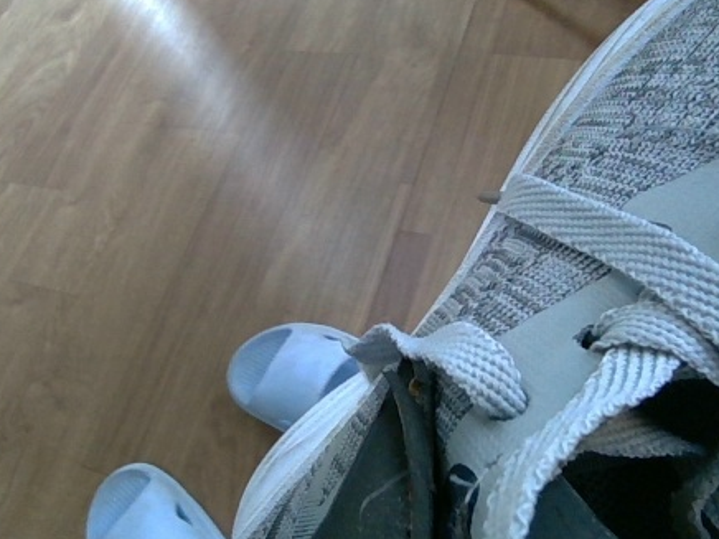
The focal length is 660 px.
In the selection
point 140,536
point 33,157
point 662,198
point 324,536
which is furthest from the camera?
point 33,157

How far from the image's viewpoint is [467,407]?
3.15 inches

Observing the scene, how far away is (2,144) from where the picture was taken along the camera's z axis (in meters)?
0.91

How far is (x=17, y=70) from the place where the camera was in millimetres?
986

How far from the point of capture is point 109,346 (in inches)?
27.63

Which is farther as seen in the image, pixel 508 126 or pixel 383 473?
pixel 508 126

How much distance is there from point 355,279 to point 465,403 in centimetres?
57.0

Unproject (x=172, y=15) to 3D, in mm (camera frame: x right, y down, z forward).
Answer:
(-274, -373, 948)

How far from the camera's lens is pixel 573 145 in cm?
11.3

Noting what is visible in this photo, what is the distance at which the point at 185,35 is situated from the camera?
0.92 metres

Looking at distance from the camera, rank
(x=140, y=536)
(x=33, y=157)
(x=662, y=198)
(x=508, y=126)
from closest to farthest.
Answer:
(x=662, y=198) < (x=140, y=536) < (x=508, y=126) < (x=33, y=157)

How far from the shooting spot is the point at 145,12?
0.97 metres

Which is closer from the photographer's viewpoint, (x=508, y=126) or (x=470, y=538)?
(x=470, y=538)

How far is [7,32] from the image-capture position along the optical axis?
1.05 meters

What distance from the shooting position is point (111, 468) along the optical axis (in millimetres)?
638

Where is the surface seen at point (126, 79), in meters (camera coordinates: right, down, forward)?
(-0.323, -0.263, 0.901)

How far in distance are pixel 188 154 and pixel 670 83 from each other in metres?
0.75

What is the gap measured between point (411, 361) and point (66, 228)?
2.618 ft

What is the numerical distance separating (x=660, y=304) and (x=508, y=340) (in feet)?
0.06

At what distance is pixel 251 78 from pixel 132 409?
0.43 meters

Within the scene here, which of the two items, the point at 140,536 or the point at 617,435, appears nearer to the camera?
the point at 617,435

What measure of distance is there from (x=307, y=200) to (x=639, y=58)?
1.985ft

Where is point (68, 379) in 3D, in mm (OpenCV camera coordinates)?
(-305, 115, 698)
